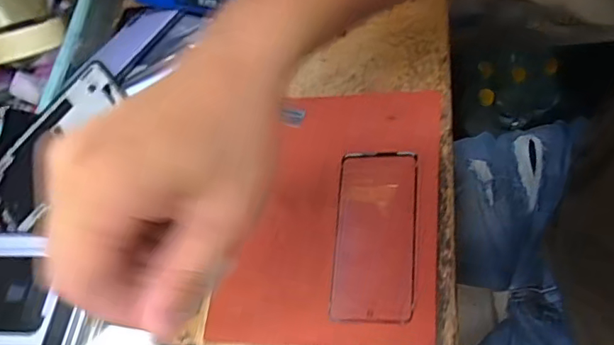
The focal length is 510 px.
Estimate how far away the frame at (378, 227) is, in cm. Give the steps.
Endpoints: (375, 153), (370, 322)
Actual size ≈ 15.6 cm
Size in pixels = √((375 − 370)² + (322 − 153)²) = 169 px
Depth = focal length × actual size / size in pixels = 510 × 15.6 / 169 = 47.1 cm
